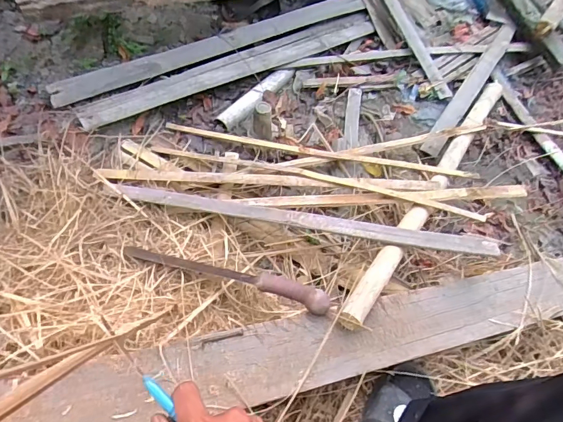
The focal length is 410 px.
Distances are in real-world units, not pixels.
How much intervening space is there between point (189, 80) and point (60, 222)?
46.8 cm

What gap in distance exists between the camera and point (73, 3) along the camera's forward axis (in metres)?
0.898

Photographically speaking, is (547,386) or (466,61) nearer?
(547,386)

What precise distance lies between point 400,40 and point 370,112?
326 millimetres

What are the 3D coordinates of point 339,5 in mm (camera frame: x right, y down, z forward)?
(175, -614, 1238)

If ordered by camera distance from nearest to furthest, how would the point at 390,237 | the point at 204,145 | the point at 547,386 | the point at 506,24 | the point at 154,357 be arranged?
1. the point at 547,386
2. the point at 154,357
3. the point at 390,237
4. the point at 204,145
5. the point at 506,24

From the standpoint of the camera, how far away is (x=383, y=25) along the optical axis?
1.242 m

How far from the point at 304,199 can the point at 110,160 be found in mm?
438

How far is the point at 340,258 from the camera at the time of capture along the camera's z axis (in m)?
0.808

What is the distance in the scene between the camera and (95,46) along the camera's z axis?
42.91 inches

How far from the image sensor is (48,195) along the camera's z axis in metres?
0.784

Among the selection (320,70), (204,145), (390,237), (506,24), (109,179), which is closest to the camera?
(390,237)

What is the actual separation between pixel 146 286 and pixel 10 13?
0.874 metres

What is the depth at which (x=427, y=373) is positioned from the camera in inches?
27.18

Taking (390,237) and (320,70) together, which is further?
(320,70)

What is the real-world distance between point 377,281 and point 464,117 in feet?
2.091

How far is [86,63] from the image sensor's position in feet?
3.492

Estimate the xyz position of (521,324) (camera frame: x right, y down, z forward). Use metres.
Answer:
(0.403, 0.191, 0.696)

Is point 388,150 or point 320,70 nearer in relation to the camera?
point 388,150

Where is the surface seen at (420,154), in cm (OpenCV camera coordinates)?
(34.7, -14.2, 102.8)

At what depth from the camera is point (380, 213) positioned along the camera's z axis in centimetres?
92.0

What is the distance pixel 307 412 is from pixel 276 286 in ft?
0.670

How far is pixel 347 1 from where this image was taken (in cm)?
124.9
